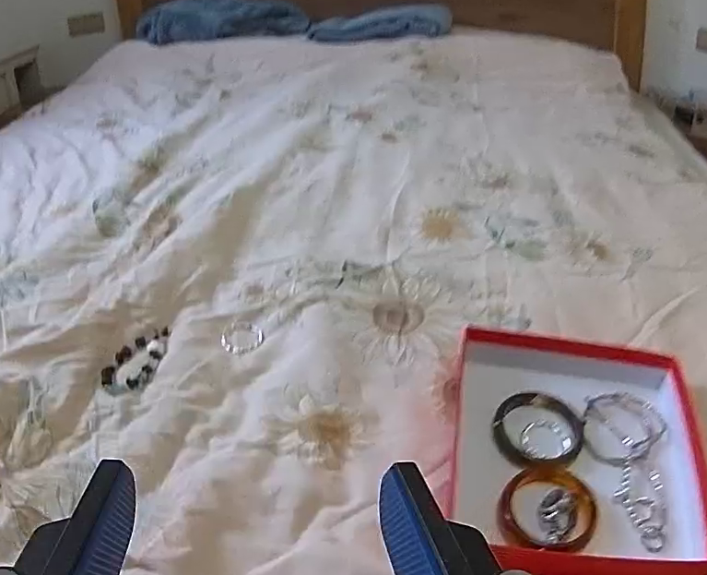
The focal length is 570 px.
pixel column 493, row 340/pixel column 607, row 82 closer to camera = pixel column 493, row 340
distance camera to pixel column 72, row 77 (millimetres) = 2053
viewer distance to pixel column 520, row 43 (millimetres) = 1436
pixel column 405, row 148 z-depth (millimetres) = 942
depth at pixel column 483, row 365 (millimetres) = 493
depth reading for pixel column 334, row 418 (millimetres) = 448
